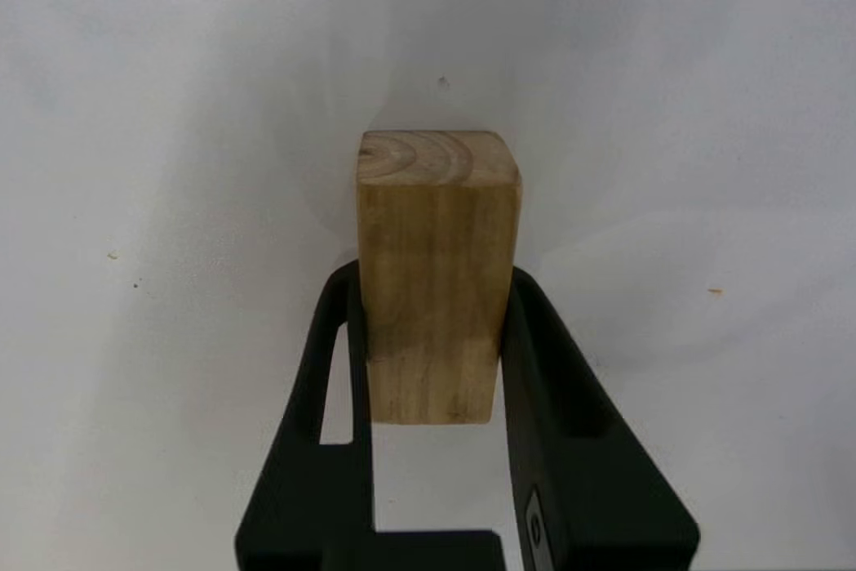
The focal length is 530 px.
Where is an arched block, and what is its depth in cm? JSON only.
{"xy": [436, 269], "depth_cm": 10.0}
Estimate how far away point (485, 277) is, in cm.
10.0
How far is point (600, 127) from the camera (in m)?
0.114
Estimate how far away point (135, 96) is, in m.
0.114
